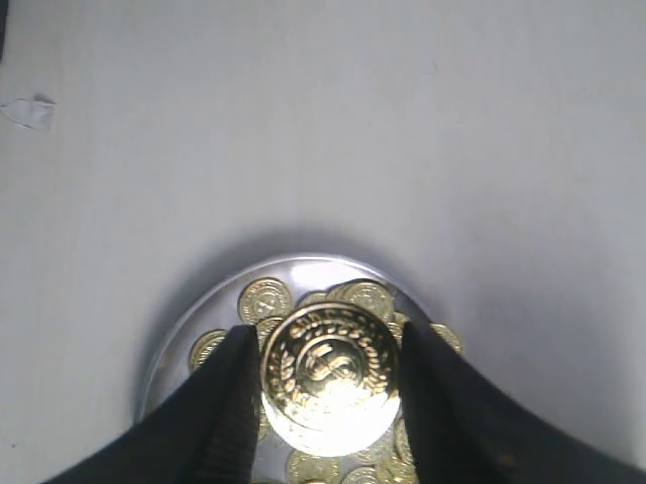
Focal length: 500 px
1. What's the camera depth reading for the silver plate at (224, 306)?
Roughly 12 inches from the viewpoint.
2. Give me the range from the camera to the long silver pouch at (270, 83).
I can't answer that: there isn't a long silver pouch in the photo.
